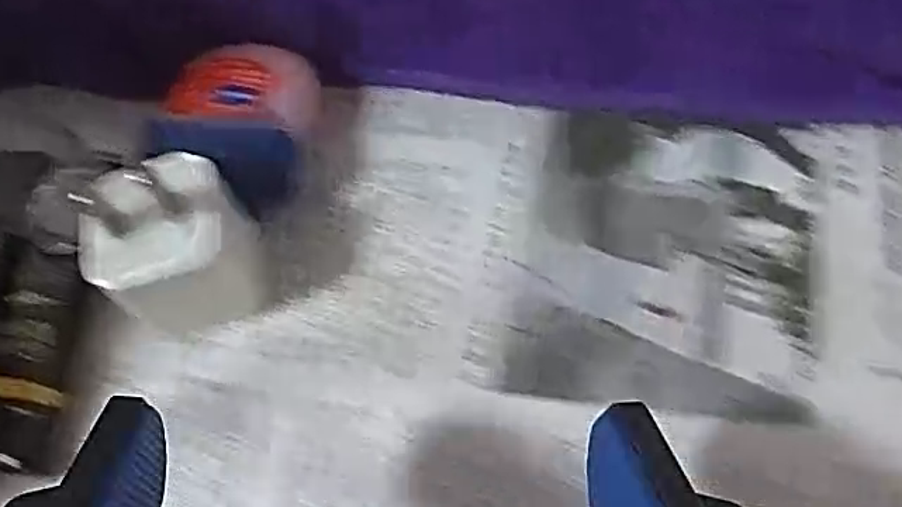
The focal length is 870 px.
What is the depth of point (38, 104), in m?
0.23
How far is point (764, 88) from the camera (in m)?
0.16
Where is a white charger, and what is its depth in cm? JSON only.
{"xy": [168, 244], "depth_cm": 16.1}
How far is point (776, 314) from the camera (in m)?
0.15
